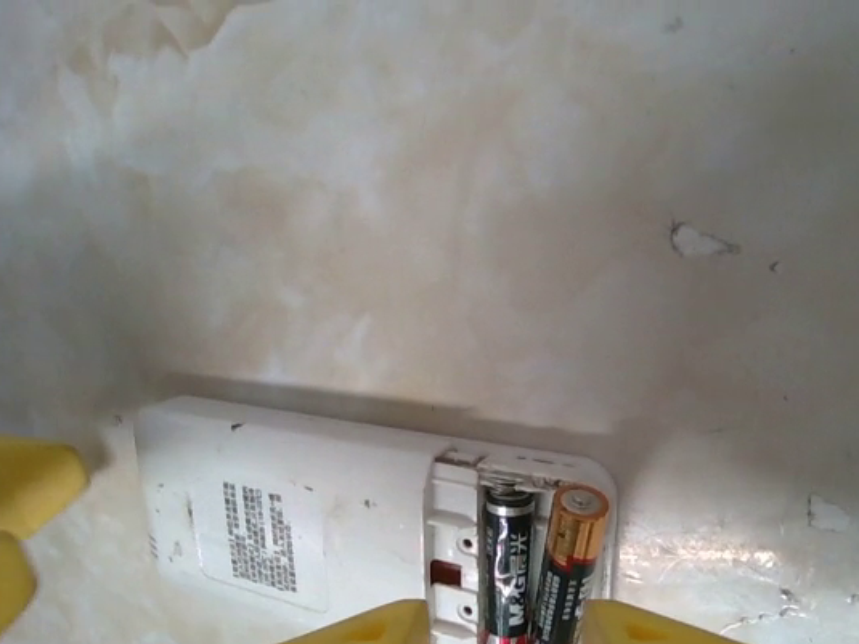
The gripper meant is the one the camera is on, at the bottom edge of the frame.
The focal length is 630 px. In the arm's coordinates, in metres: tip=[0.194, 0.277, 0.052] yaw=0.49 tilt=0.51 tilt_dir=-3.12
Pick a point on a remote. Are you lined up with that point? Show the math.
Remote: pixel (302, 505)
Spot straight below the gripper: (573, 551)
Offset right in the picture ≈ -0.064 m
Offset up in the picture ≈ -0.002 m
Picture right, in the arm's axes = (cos(yaw), sin(yaw)) = (cos(0.49), sin(0.49)) = (0.882, 0.471)
Picture up, in the arm's axes = (-sin(yaw), cos(yaw)) = (-0.471, 0.882)
Move = offset right × picture right + offset up × picture up = -0.064 × (0.882, 0.471) + (-0.002) × (-0.471, 0.882) = (-0.056, -0.032) m
Target = tip + move = (0.194, 0.277) + (-0.056, -0.032) = (0.138, 0.245) m
Distance to move = √((-0.056)² + (-0.032)²) = 0.064 m
Lined up (within 0.02 m)? 0.064 ≥ 0.02, so no
